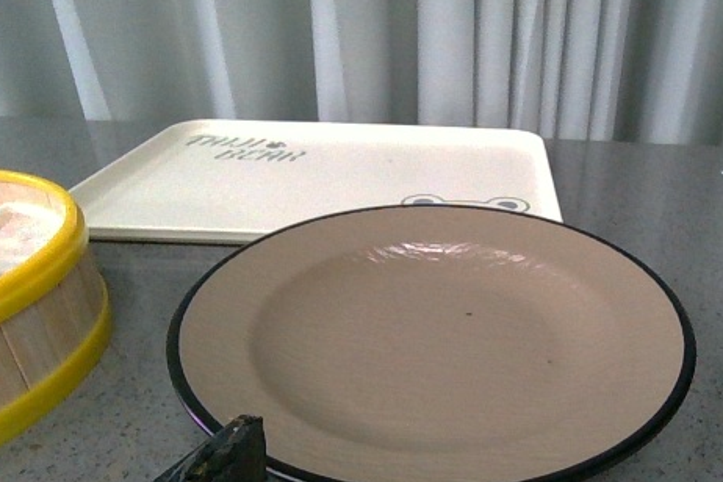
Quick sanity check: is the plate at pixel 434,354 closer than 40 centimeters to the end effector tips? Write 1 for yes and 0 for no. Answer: 1
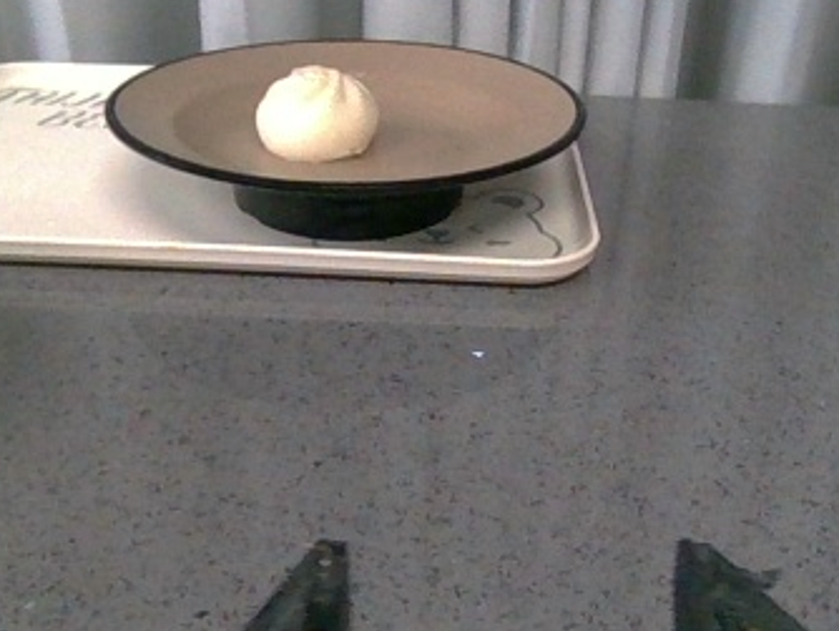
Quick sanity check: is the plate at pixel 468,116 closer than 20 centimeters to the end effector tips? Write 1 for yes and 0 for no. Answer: 0
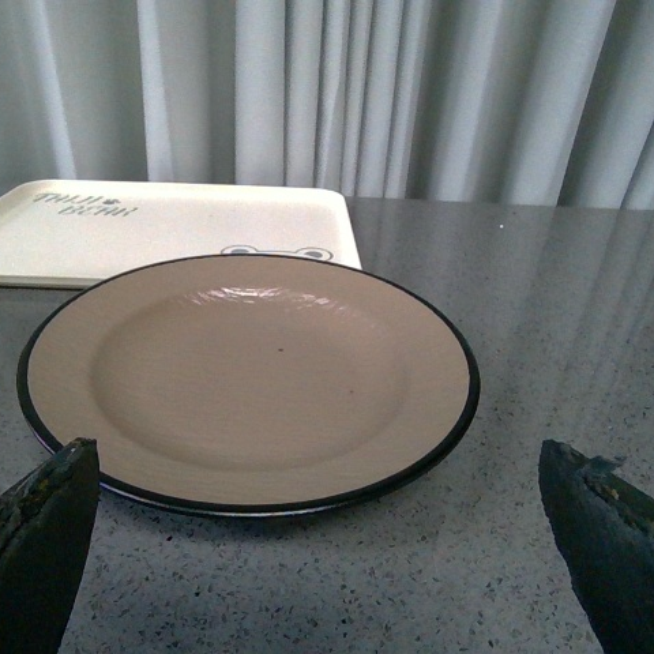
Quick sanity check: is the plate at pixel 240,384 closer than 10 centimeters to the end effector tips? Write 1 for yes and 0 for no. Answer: 0
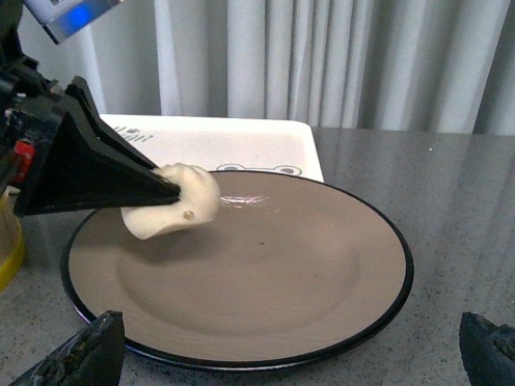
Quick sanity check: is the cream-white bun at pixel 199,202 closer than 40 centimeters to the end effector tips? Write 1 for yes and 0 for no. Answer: 1
